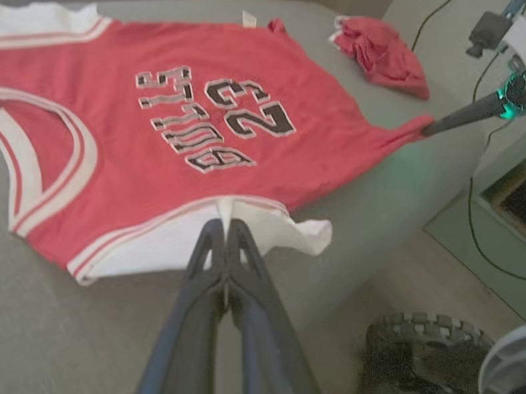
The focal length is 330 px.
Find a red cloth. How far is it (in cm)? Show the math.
Location: (367, 40)
Edge pixels: (347, 17), (421, 98)
Span in pixels = √((421 - 347)² + (98 - 17)²) = 110 px
True span ≈ 19.0 cm
Depth = focal length · true span / span in pixels = 330 · 19.0 / 110 = 57.0 cm
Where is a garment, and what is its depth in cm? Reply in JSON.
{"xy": [168, 125], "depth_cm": 31.8}
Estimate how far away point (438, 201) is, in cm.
44.9
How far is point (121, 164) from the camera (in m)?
0.269
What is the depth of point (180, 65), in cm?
37.9
